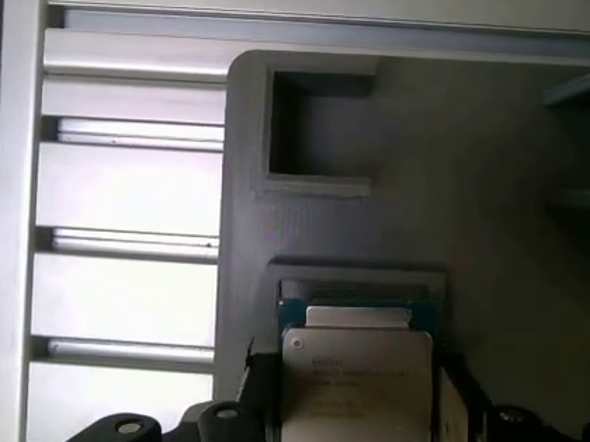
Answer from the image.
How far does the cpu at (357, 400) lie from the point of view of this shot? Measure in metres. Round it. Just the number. 0.16
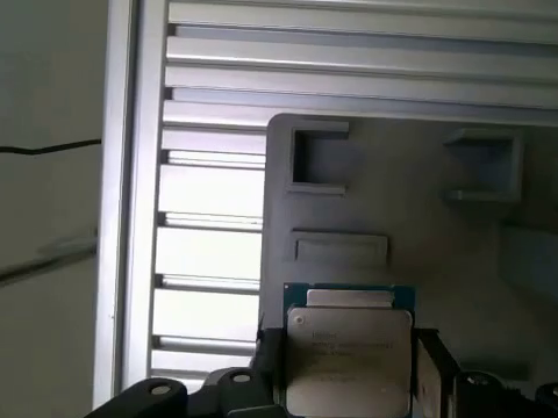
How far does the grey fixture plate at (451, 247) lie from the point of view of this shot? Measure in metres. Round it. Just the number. 0.27
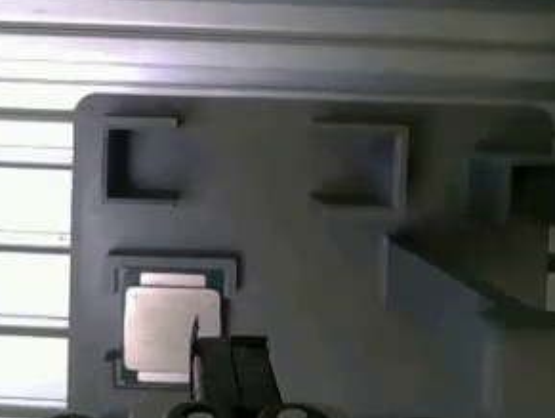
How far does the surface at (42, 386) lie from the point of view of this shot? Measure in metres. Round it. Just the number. 0.35
